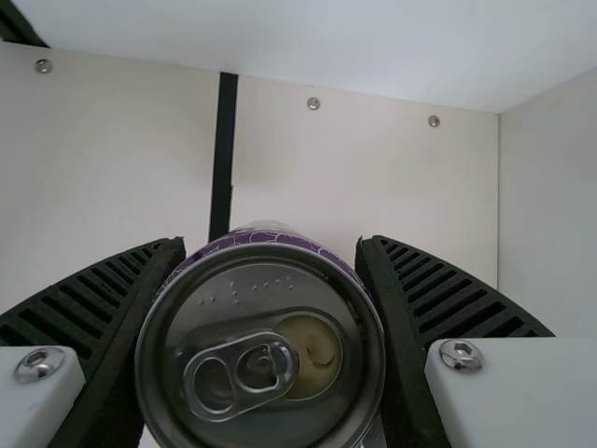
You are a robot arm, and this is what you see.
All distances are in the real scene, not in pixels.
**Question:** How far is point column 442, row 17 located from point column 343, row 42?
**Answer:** 7.9 cm

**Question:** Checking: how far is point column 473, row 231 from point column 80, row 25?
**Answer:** 42.8 cm

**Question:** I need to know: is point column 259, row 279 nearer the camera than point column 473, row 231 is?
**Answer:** yes

